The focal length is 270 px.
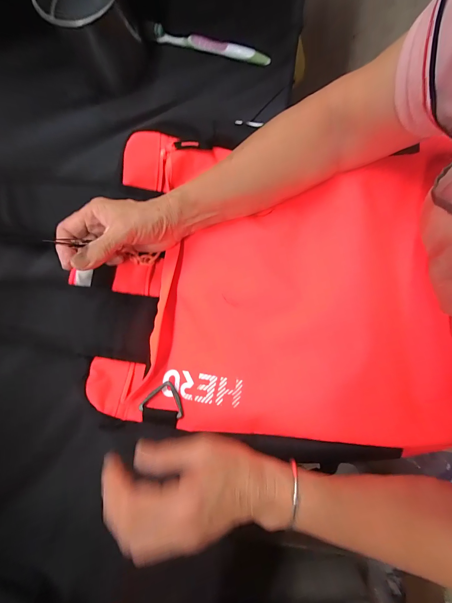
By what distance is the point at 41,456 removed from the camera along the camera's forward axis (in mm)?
352

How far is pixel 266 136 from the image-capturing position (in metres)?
0.305

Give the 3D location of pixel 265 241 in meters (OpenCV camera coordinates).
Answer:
(0.051, -0.075, 0.344)

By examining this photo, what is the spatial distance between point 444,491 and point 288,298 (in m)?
0.243

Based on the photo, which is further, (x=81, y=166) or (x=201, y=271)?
(x=81, y=166)

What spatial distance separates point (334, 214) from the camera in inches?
13.12

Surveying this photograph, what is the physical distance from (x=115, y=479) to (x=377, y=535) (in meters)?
0.221

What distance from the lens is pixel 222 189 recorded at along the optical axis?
0.315 m

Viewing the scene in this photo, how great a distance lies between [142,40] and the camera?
418 millimetres

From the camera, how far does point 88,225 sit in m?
0.307

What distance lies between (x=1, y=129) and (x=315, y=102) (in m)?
0.436

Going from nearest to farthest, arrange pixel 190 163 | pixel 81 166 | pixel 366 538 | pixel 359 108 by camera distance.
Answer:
1. pixel 366 538
2. pixel 359 108
3. pixel 190 163
4. pixel 81 166

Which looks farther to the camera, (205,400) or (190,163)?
(190,163)

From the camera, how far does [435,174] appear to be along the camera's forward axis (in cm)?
30.9

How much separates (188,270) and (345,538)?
31.2cm

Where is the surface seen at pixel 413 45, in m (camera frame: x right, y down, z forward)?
(0.154, -0.209, 0.221)

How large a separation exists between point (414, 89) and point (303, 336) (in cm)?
24.9

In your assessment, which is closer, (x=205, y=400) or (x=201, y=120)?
(x=205, y=400)

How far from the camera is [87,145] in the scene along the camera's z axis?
0.415 m

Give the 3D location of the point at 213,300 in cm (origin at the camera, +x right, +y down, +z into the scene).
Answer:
(-1.4, 0.0, 34.0)

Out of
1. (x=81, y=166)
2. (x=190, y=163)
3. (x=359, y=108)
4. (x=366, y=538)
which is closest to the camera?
(x=366, y=538)

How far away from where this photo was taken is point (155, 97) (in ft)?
1.360

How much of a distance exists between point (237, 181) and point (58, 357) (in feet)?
0.990
